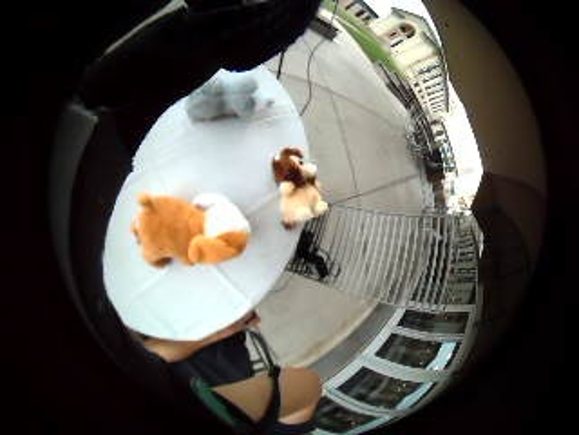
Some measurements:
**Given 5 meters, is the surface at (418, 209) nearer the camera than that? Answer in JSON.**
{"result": true}

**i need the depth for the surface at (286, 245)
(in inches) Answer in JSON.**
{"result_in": 10.6}

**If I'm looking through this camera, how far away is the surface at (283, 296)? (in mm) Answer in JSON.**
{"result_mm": 1137}

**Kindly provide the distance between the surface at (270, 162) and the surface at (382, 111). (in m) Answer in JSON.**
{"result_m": 3.727}

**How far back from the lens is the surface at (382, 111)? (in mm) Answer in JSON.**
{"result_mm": 2377}

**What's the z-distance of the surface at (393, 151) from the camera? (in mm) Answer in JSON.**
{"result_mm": 2333}

